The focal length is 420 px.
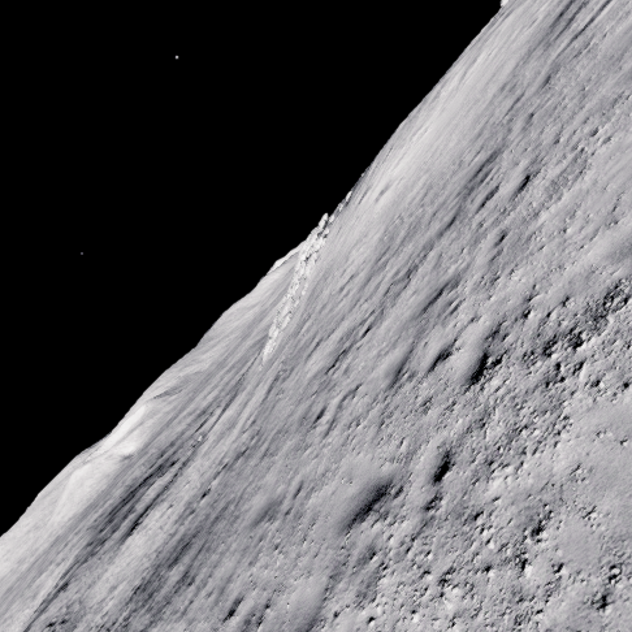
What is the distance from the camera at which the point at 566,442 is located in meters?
3.60

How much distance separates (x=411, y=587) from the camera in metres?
4.04

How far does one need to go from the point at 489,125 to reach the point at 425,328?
7451 millimetres

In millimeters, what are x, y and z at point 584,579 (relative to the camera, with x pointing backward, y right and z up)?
(-2821, 1787, -1763)

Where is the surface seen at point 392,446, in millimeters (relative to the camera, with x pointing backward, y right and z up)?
(-5994, 1083, -1887)

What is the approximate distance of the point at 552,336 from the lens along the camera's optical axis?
4.57 meters

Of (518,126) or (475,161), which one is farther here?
(475,161)

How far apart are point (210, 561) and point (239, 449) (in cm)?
557

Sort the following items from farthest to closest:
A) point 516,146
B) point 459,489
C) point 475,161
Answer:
1. point 475,161
2. point 516,146
3. point 459,489

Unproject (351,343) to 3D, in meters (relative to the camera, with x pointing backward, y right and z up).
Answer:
(-10.95, 0.91, -0.75)

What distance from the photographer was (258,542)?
8.23m

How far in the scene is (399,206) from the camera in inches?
602

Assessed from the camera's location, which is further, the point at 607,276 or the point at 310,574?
the point at 310,574

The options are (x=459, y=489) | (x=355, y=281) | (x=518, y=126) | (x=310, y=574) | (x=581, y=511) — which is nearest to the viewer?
(x=581, y=511)

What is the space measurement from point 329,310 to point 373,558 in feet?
37.2

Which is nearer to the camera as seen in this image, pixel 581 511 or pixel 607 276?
pixel 581 511

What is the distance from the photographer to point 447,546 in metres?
3.98

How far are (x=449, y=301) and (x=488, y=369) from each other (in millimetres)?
2392

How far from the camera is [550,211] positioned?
6.26 metres

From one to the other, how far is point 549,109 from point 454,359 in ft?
20.3

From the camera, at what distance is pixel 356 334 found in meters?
11.0

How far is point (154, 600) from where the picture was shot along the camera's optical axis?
507 inches

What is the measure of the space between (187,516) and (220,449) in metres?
3.76
